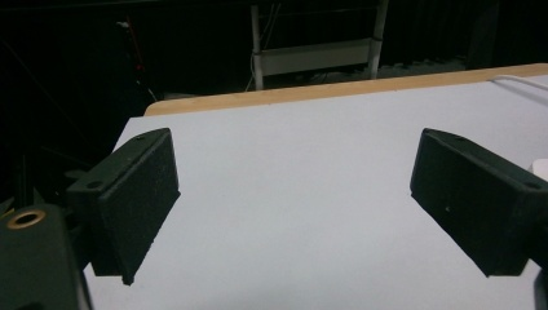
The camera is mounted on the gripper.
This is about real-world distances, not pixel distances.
Q: Checking: how far is the spot at pixel <529, 155> from the spot at pixel <284, 196>?
A: approx. 10.9 inches
Q: What's the camera's distance to the spot at pixel <211, 180>?
A: approx. 11.7 inches
Q: How distant is the spot at pixel <211, 180> from the spot at pixel <219, 246>?
A: approx. 3.4 inches
Q: Of the spot at pixel <476, 215> and the spot at pixel <219, 246>, which is a longer way from the camera?
A: the spot at pixel <219, 246>
Q: What's the distance to the spot at pixel <284, 196> from the camera position?
A: approx. 10.7 inches
Q: what depth is the spot at pixel <273, 220> at
A: approx. 9.7 inches
Q: How far away from the viewer does the spot at pixel <529, 155> sit?
A: approx. 12.1 inches
Q: Tell me if the spot at pixel <224, 181> is nearer to the camera than 20 inches. Return a boolean.
A: true
